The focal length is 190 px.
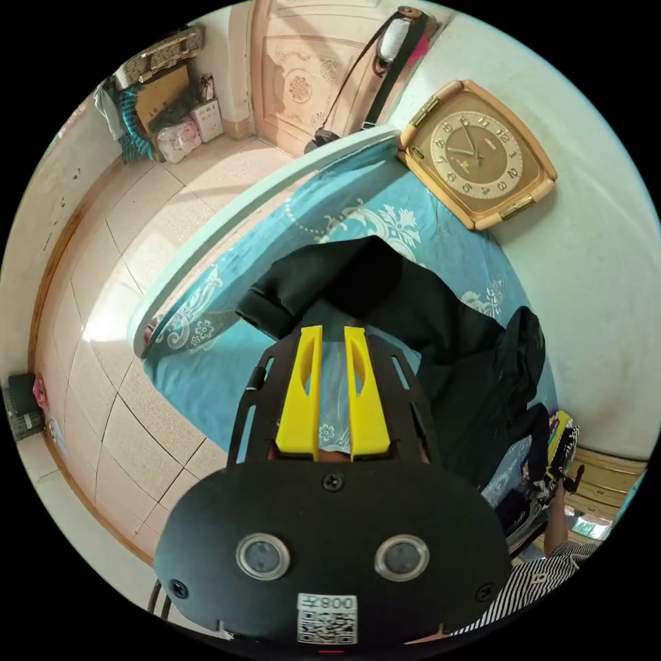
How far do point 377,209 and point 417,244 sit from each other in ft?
0.481

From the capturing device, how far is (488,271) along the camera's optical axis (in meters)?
0.522

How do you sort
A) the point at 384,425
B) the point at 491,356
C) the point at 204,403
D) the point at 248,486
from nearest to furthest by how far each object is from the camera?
the point at 248,486
the point at 384,425
the point at 204,403
the point at 491,356

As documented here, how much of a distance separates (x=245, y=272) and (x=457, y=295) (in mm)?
567

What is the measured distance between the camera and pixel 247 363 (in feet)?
1.243

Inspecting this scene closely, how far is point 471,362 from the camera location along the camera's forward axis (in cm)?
48.3

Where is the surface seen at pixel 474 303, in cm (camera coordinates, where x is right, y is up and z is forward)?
(43.4, 9.9, 50.4)

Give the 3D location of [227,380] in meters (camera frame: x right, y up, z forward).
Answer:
(-0.226, -0.094, 0.369)

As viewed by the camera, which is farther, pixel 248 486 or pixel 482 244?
pixel 482 244

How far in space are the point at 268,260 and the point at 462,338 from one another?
540 millimetres

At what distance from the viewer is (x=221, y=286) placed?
1.236 ft

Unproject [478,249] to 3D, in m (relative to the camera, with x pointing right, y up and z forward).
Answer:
(0.500, 0.299, 0.521)

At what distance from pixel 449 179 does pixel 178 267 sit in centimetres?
79.4

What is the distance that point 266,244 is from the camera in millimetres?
403

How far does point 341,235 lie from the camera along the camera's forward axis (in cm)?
43.8

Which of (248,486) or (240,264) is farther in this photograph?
(240,264)

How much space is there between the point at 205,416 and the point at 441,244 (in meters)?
0.769

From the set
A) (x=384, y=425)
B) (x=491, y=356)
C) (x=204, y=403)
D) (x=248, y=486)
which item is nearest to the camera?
(x=248, y=486)

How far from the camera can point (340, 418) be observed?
426mm

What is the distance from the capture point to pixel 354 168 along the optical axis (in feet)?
1.504

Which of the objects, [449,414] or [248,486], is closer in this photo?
[248,486]

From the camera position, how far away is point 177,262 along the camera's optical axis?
280 millimetres

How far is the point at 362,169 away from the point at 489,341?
0.658m
